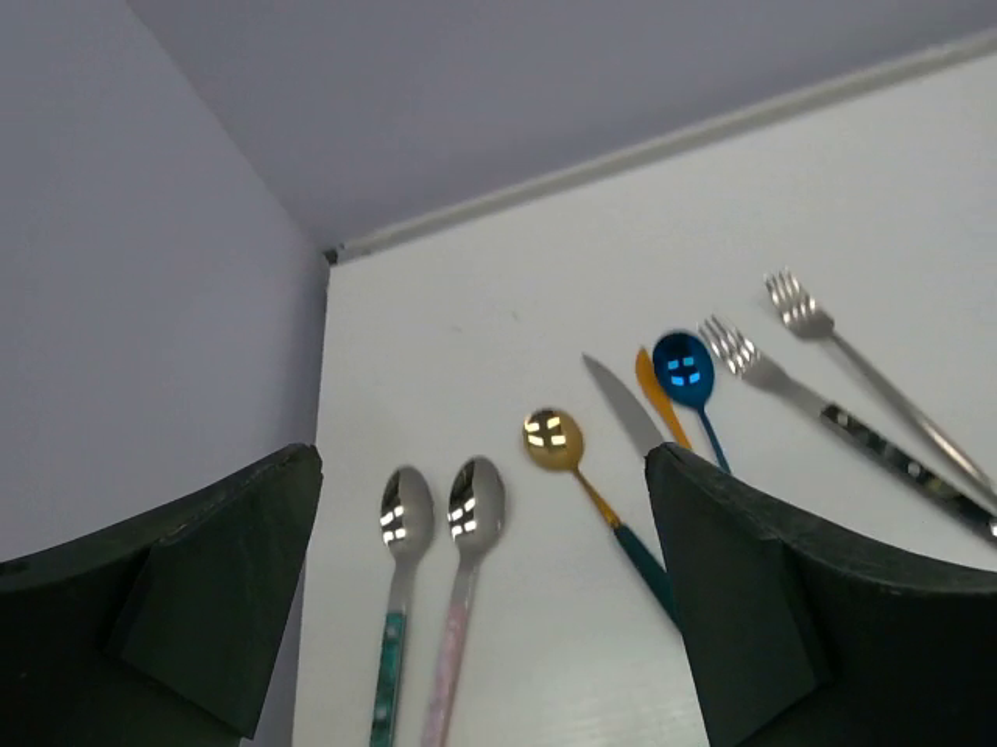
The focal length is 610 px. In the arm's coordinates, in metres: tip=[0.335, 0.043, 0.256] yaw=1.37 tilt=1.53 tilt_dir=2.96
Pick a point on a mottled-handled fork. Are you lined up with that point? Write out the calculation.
Mottled-handled fork: at (736, 350)
Spot straight below the gripper: (632, 662)
Error right in the image ≈ 0.099 m
Error up in the image ≈ 0.198 m
Image right, in the arm's axes = (cos(yaw), sin(yaw)) = (cos(1.37), sin(1.37)) = (0.199, 0.980)
Image up, in the arm's axes = (-sin(yaw), cos(yaw)) = (-0.980, 0.199)
Move = error right * image right + error up * image up = 0.099 * (0.199, 0.980) + 0.198 * (-0.980, 0.199) = (-0.174, 0.136) m
Goal = tip + move = (0.335, 0.043) + (-0.174, 0.136) = (0.161, 0.179) m
Length of the move = sqrt((-0.174)^2 + 0.136^2) = 0.221 m
Lined up (within 0.02 m)? 0.221 >= 0.02, so no
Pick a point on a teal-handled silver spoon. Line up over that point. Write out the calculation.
Teal-handled silver spoon: at (407, 505)
Spot straight below the gripper: (632, 662)
Error right in the image ≈ -0.134 m
Error up in the image ≈ 0.102 m
Image right, in the arm's axes = (cos(yaw), sin(yaw)) = (cos(1.37), sin(1.37)) = (0.199, 0.980)
Image up, in the arm's axes = (-sin(yaw), cos(yaw)) = (-0.980, 0.199)
Move = error right * image right + error up * image up = -0.134 * (0.199, 0.980) + 0.102 * (-0.980, 0.199) = (-0.127, -0.111) m
Goal = tip + move = (0.335, 0.043) + (-0.127, -0.111) = (0.208, -0.068) m
Length of the move = sqrt((-0.127)^2 + (-0.111)^2) = 0.169 m
Lined up to begin with (within 0.02 m)? 0.169 >= 0.02, so no
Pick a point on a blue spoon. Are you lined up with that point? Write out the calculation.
Blue spoon: at (683, 364)
Spot straight below the gripper: (632, 662)
Error right in the image ≈ 0.060 m
Error up in the image ≈ 0.180 m
Image right, in the arm's axes = (cos(yaw), sin(yaw)) = (cos(1.37), sin(1.37)) = (0.199, 0.980)
Image up, in the arm's axes = (-sin(yaw), cos(yaw)) = (-0.980, 0.199)
Move = error right * image right + error up * image up = 0.060 * (0.199, 0.980) + 0.180 * (-0.980, 0.199) = (-0.164, 0.095) m
Goal = tip + move = (0.335, 0.043) + (-0.164, 0.095) = (0.171, 0.138) m
Length of the move = sqrt((-0.164)^2 + 0.095^2) = 0.190 m
Lined up (within 0.02 m)? 0.190 >= 0.02, so no
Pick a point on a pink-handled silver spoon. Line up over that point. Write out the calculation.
Pink-handled silver spoon: at (475, 514)
Spot straight below the gripper: (632, 662)
Error right in the image ≈ -0.087 m
Error up in the image ≈ 0.091 m
Image right, in the arm's axes = (cos(yaw), sin(yaw)) = (cos(1.37), sin(1.37)) = (0.199, 0.980)
Image up, in the arm's axes = (-sin(yaw), cos(yaw)) = (-0.980, 0.199)
Move = error right * image right + error up * image up = -0.087 * (0.199, 0.980) + 0.091 * (-0.980, 0.199) = (-0.106, -0.067) m
Goal = tip + move = (0.335, 0.043) + (-0.106, -0.067) = (0.229, -0.024) m
Length of the move = sqrt((-0.106)^2 + (-0.067)^2) = 0.125 m
Lined up to begin with (within 0.02 m)? 0.125 >= 0.02, so no
